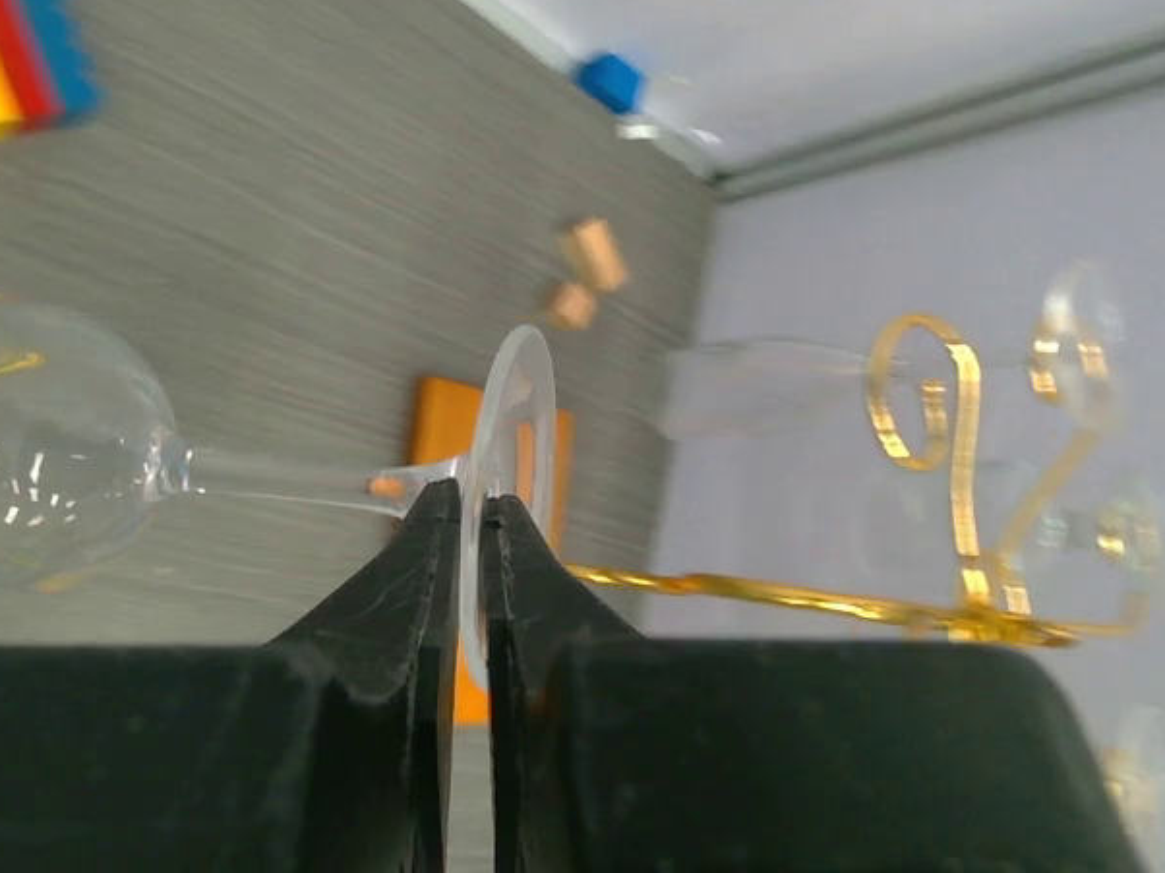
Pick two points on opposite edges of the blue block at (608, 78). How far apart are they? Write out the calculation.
Actual size ≈ 4.9 cm
Edge pixels: (587, 63), (639, 101)
Apparent size = √((639 - 587)² + (101 - 63)²) = 64 px
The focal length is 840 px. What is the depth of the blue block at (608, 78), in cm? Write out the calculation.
Distance = focal length × actual size / apparent size = 840 × 4.9 / 64 = 64.3 cm
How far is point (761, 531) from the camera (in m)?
0.646
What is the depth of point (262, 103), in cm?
48.1
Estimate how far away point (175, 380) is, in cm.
44.4
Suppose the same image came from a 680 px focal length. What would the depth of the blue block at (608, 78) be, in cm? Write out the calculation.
Distance = focal length × actual size / apparent size = 680 × 4.9 / 64 = 52.1 cm
